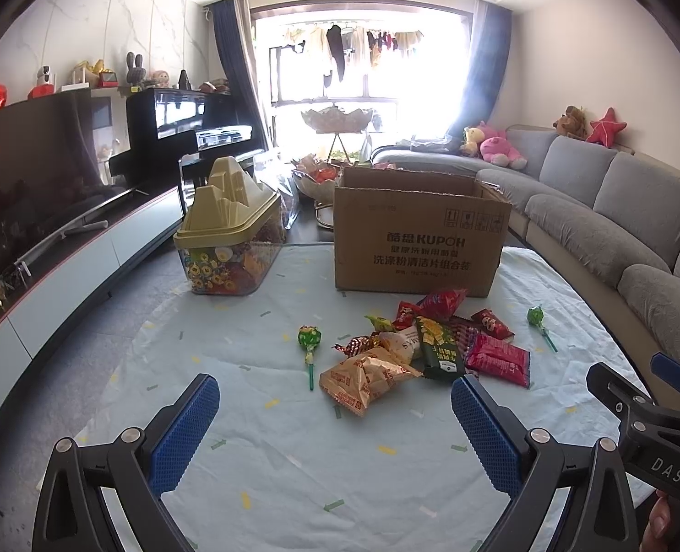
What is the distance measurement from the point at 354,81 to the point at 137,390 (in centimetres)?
446.1

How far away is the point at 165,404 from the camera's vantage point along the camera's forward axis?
8.86 inches

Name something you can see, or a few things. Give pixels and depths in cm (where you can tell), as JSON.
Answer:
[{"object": "pink packet", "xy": [499, 358], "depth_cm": 25.9}, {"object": "dark green packet", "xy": [439, 351], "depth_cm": 25.8}, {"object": "open cardboard box", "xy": [418, 241], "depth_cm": 35.0}, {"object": "TV cabinet", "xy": [64, 269]}, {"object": "yellow mountain-shaped lid", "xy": [230, 232], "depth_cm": 35.0}, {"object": "orange bag", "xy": [366, 381], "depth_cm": 22.4}]

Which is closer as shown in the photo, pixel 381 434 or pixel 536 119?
pixel 381 434

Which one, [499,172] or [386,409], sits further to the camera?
[499,172]

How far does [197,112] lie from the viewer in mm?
1799

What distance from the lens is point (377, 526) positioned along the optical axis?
0.139 meters

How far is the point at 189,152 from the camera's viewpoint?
1412 mm

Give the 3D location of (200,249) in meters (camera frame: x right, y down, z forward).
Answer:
(-0.196, -0.041, 0.362)

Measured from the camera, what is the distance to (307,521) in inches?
5.63

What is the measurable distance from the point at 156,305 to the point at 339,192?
1.130 m

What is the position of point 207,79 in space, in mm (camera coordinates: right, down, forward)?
(-1385, -2143, 2226)

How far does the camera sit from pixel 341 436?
0.687 ft

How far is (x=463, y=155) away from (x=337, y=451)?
2568 mm

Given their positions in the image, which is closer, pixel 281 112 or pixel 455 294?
pixel 455 294

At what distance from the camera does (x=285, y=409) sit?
9.23 inches

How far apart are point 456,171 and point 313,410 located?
2.019m

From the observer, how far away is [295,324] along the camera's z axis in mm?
341
